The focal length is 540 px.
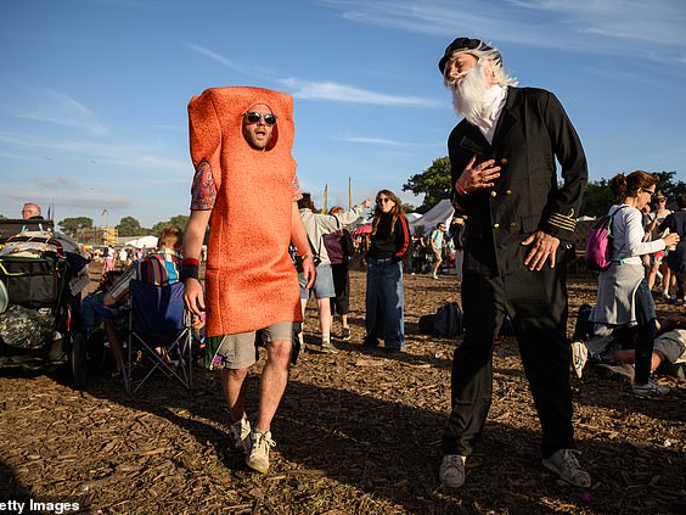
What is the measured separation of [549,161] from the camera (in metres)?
3.13

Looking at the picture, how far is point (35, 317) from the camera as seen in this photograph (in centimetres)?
554

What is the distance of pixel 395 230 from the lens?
24.7 ft

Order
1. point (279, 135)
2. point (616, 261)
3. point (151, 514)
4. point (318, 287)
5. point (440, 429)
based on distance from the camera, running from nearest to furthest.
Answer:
1. point (151, 514)
2. point (279, 135)
3. point (440, 429)
4. point (616, 261)
5. point (318, 287)

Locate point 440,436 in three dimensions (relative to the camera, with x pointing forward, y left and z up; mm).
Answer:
(3978, -718, -1309)

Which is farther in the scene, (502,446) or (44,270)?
(44,270)

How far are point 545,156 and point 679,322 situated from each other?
13.8 ft

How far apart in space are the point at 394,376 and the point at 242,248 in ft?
10.5

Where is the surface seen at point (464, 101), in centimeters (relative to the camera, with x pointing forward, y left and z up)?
(320, -72, 92)

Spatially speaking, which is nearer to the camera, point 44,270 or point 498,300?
point 498,300

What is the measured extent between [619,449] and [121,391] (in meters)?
4.55

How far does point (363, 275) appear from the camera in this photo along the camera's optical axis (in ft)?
80.3

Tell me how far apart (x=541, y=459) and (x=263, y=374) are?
72.5 inches

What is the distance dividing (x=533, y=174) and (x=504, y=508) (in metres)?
1.83

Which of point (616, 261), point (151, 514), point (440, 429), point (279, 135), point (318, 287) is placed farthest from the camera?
point (318, 287)

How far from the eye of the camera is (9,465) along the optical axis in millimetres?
3612

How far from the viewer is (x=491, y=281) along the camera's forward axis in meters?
3.16

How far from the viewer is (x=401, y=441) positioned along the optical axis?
392cm

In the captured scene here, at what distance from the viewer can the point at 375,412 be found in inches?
183

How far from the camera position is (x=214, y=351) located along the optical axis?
11.1 ft

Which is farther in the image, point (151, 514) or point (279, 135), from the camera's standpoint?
point (279, 135)

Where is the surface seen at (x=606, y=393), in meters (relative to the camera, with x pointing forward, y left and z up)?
(5.13, -2.50, -1.29)

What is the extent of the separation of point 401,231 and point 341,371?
224 cm
